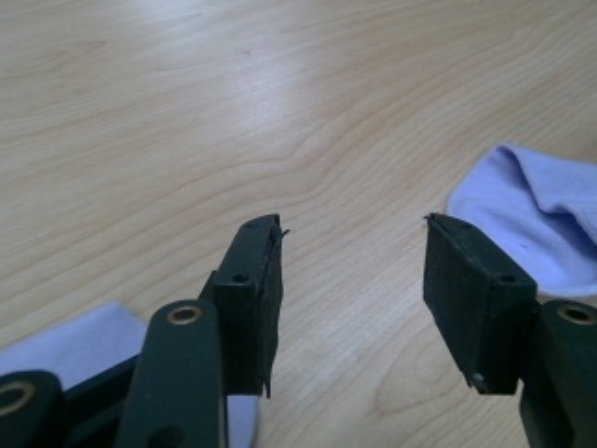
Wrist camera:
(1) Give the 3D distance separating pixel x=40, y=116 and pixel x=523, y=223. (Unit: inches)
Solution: 9.9 inches
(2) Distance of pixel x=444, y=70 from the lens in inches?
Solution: 10.3 inches
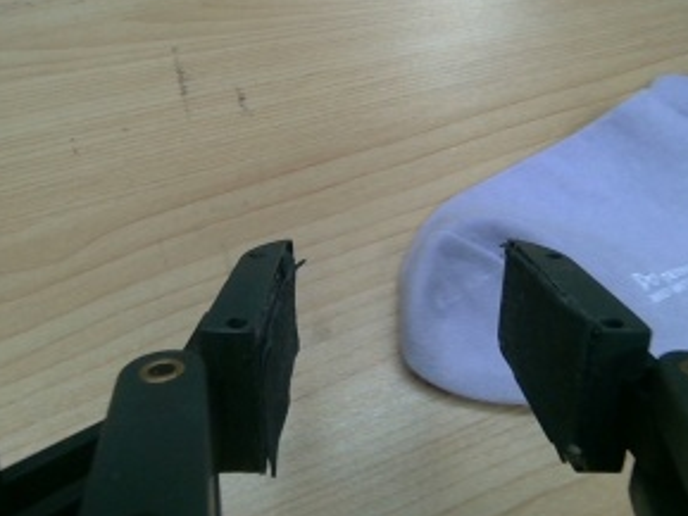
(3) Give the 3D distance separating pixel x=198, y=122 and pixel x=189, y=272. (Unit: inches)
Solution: 2.4 inches
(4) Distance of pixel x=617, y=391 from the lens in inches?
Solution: 2.8 inches
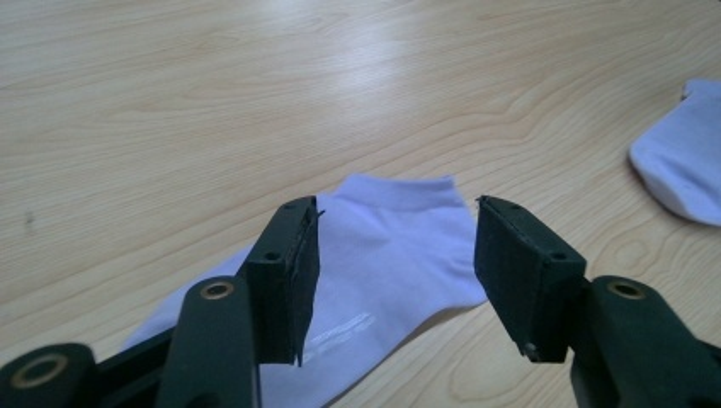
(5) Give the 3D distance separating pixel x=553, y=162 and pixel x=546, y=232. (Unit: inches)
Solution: 7.0 inches
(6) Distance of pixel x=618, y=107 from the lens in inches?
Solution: 10.7 inches
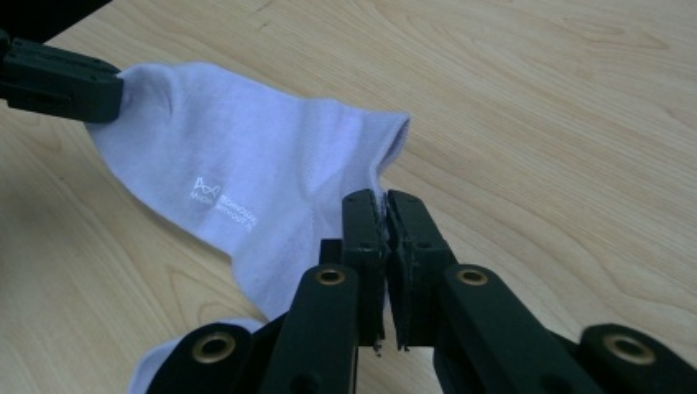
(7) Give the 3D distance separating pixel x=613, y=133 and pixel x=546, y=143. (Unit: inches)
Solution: 1.3 inches
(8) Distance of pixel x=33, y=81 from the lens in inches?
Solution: 5.7 inches
